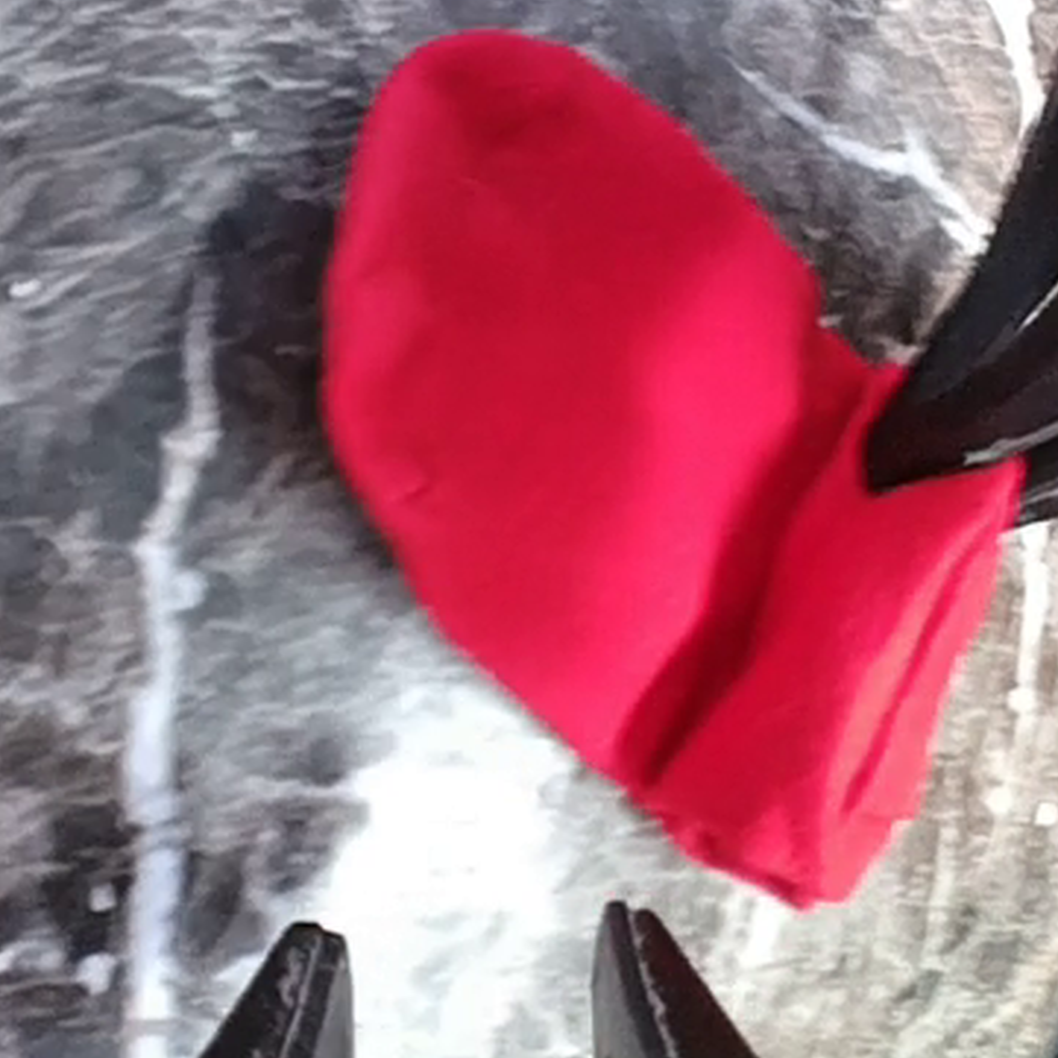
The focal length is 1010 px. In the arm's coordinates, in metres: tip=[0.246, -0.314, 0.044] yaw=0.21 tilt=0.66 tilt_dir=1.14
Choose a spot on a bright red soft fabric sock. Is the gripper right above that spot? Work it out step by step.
Bright red soft fabric sock: pixel (596, 408)
Where the gripper would land: (359, 857)
Error right in the picture ≈ 0.028 m
Error up in the picture ≈ 0.056 m
Picture right, in the arm's axes = (cos(yaw), sin(yaw)) = (cos(0.21), sin(0.21)) = (0.978, 0.208)
Picture up, in the arm's axes = (-sin(yaw), cos(yaw)) = (-0.208, 0.978)
Move = error right × picture right + error up × picture up = 0.028 × (0.978, 0.208) + 0.056 × (-0.208, 0.978) = (0.016, 0.061) m
Goal = tip + move = (0.246, -0.314) + (0.016, 0.061) = (0.262, -0.253) m
Length of the move = √(0.016² + 0.061²) = 0.063 m
Lined up (within 0.02 m)? 0.063 ≥ 0.02, so no
